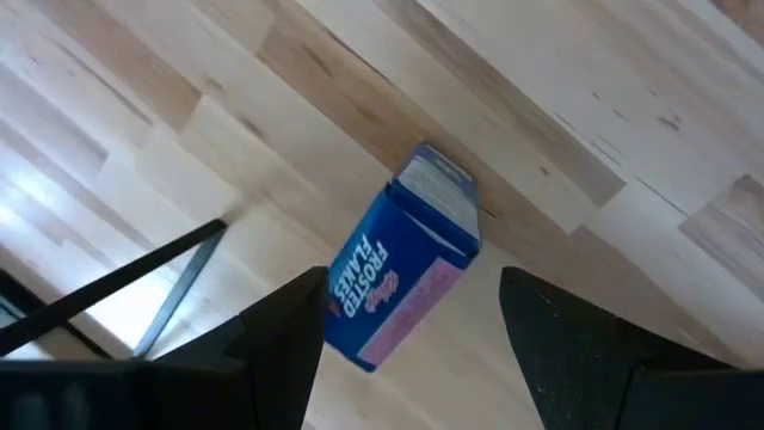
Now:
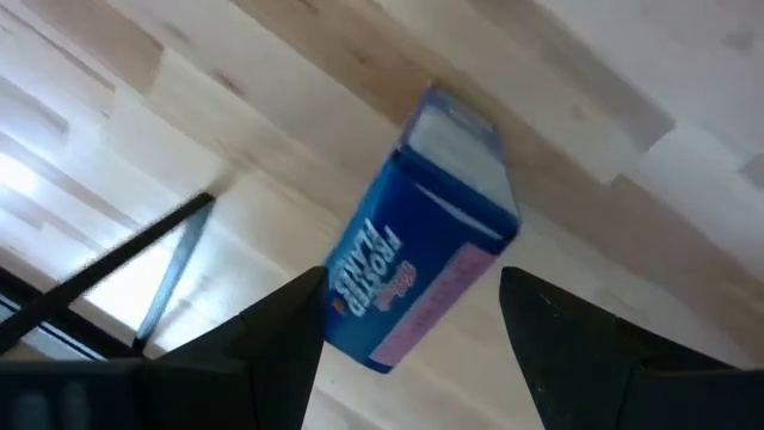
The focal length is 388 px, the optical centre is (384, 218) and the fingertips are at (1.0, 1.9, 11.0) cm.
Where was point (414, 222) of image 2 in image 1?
[398, 239]
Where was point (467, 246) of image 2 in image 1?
[439, 260]
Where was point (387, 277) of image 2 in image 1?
[376, 283]
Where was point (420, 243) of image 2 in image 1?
[403, 255]
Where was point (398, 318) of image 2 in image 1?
[383, 320]
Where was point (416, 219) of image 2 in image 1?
[400, 236]
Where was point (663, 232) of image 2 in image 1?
[619, 278]
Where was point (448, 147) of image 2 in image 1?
[430, 185]
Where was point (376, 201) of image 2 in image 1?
[371, 220]
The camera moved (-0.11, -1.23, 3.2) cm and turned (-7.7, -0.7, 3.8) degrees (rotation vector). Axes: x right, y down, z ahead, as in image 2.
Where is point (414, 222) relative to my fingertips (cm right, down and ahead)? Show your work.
In image 1: (398, 239)
Lens distortion: small
With the camera's turn undone = (398, 239) rotated by (7.7, 0.7, -3.8) degrees = (402, 186)
Disparity in y = 186 - 222 = -36 px
Pixels from centre = 186 - 218 = -32 px
Depth = (focal length * move down - pixels from centre * move ahead) / disparity = (388 * (-1.23) - (-32) * 3.2) / (-36) = (-477.24 - (-102.4)) / (-36) = -374.84 / (-36) = 10.4 cm
Right of the camera = (x - centre x) * depth / focal length = (414 - 384) * 10.4 / 388 = 0.8 cm
Down from the camera = (y - centre y) * depth / focal length = (222 - 218) * 10.4 / 388 = 0.1 cm
Offset = (right, down, depth) - fingertips = (0.8, 0.1, 10.4) - (1.0, 1.9, 11.0) = (-0.2, -1.8, -0.6) cm
Between the fingers? no
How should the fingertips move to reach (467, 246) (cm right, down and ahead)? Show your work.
In image 1: (439, 260)
Lens distortion: small
With the camera's turn undone = (439, 260) rotated by (7.7, 0.7, -3.8) degrees = (444, 204)
Disparity in y = 204 - 246 = -42 px
Pixels from centre = 204 - 218 = -14 px
Depth = (focal length * move down - pixels from centre * move ahead) / disparity = (388 * (-1.23) - (-14) * 3.2) / (-42) = (-477.24 - (-44.8)) / (-42) = -432.44 / (-42) = 10.3 cm
Right of the camera = (x - centre x) * depth / focal length = (467 - 384) * 10.3 / 388 = 2.2 cm
Down from the camera = (y - centre y) * depth / focal length = (246 - 218) * 10.3 / 388 = 0.7 cm
Offset = (right, down, depth) - fingertips = (2.2, 0.7, 10.3) - (1.0, 1.9, 11.0) = (1.2, -1.2, -0.7) cm
Between the fingers? maybe
